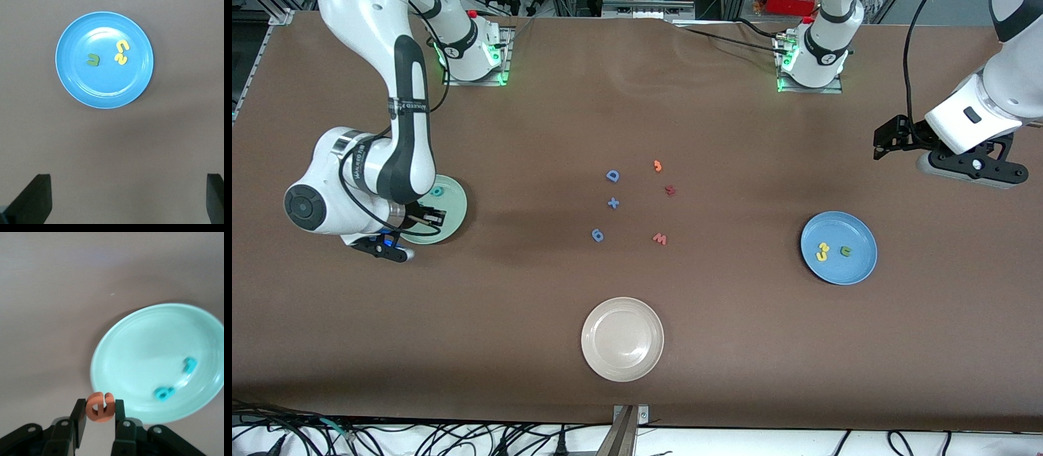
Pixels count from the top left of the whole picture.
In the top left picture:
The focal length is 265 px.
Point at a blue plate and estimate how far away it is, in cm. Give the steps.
Location: (73, 84)
Opposite edges: (55, 60), (154, 60)
Apparent size = 154 - 55 = 99 px
True size ≈ 19.9 cm
Depth = focal length * true size / apparent size = 265 * 19.9 / 99 = 53.3 cm
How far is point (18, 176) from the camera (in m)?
0.601
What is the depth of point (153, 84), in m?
0.566
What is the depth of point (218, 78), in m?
0.566
